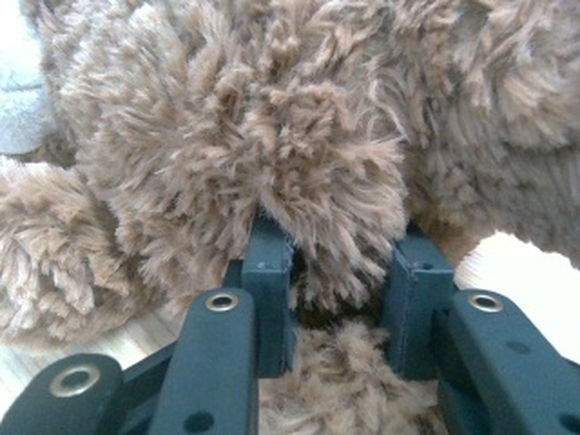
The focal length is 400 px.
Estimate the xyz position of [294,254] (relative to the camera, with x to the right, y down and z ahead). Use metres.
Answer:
(0.001, 0.009, 0.091)

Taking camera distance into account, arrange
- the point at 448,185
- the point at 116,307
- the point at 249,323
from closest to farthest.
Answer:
the point at 249,323 < the point at 448,185 < the point at 116,307

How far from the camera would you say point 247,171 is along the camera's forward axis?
0.292 ft

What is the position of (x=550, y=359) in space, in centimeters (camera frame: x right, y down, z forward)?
(4.0, 2.2, 6.0)

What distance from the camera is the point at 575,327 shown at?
159 millimetres

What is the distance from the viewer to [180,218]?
105mm

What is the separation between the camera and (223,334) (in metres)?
0.07

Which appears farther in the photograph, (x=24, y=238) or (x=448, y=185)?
(x=24, y=238)

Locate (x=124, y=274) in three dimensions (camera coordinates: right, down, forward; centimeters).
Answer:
(-6.2, 2.1, 14.8)

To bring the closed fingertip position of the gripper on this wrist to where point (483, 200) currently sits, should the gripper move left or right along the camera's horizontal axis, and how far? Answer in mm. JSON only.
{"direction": "right", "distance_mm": 32}

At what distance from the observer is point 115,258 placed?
14.7 centimetres

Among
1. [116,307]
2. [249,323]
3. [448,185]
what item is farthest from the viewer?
[116,307]

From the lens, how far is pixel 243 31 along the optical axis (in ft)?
0.28

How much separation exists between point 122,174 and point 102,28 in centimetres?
4.2

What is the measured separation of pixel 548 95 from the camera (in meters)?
0.07

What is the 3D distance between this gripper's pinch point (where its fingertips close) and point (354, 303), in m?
0.03

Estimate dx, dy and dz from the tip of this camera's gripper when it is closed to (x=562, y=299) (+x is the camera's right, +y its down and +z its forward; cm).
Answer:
(10.8, 3.0, 5.7)

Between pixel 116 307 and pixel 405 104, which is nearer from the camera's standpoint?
pixel 405 104

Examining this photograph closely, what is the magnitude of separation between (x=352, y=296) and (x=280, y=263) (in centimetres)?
2.1

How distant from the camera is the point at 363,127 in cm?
8.4

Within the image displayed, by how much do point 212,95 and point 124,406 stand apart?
0.208ft

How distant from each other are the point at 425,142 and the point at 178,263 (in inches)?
2.89

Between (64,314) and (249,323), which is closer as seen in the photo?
(249,323)

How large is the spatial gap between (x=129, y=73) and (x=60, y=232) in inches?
2.66

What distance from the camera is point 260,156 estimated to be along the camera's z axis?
0.283 ft

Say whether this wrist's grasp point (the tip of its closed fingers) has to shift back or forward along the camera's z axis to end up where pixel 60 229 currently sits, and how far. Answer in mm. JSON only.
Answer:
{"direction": "forward", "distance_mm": 26}

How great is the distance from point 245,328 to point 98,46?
9.5 centimetres
